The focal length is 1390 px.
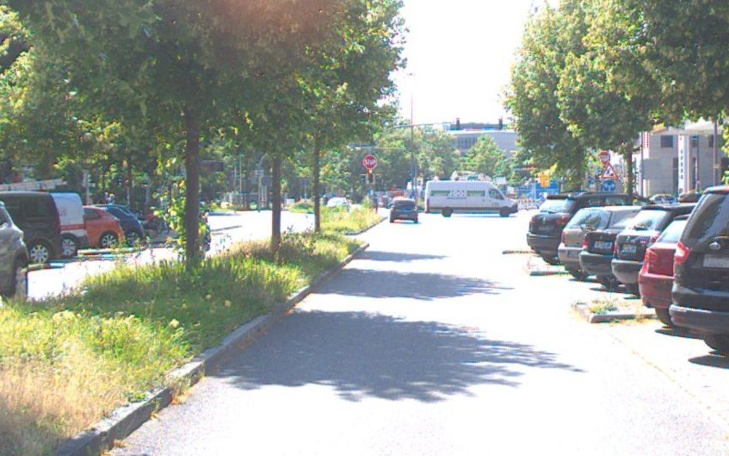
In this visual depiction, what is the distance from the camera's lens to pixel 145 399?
9.53 m

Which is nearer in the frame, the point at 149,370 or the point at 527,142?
the point at 149,370

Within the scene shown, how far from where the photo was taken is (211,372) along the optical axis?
38.7ft

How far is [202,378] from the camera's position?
1144 centimetres

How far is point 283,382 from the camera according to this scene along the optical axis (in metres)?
11.4

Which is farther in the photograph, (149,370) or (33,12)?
(149,370)

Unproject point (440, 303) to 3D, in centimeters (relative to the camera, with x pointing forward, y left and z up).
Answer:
(1965, -108, -102)

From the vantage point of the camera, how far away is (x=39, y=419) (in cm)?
816

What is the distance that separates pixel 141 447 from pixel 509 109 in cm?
3533

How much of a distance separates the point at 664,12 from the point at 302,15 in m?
4.95

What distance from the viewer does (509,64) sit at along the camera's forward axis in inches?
1643

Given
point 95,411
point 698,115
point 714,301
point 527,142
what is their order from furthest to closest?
point 527,142
point 698,115
point 714,301
point 95,411

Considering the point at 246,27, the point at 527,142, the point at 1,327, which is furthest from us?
the point at 527,142

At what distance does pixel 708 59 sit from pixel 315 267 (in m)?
8.61

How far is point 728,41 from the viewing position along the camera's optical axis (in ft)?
61.6

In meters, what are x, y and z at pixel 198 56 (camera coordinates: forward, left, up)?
(18.70, 2.19, 2.16)

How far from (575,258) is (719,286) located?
14.1 meters

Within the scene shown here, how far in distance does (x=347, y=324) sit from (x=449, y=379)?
4.89 metres

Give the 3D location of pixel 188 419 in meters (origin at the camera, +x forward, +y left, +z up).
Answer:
(9.37, 1.15, -1.20)

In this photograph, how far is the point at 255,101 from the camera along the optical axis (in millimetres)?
18941

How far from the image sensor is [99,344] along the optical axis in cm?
1101

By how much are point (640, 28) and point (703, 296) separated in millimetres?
7335

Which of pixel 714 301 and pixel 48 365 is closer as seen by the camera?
pixel 48 365
